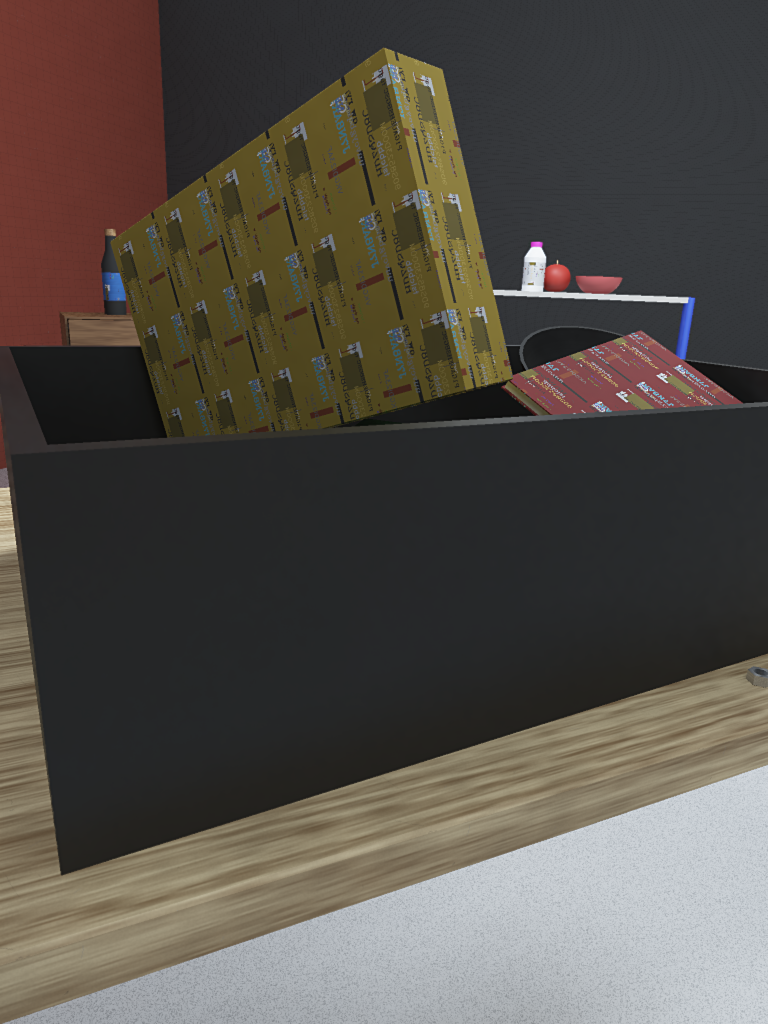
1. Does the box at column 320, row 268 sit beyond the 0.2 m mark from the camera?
Yes.
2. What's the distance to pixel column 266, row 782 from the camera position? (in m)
0.318 m.
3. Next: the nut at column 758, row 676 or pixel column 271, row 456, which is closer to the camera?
Pixel column 271, row 456.
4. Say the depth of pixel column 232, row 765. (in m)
0.307 m.
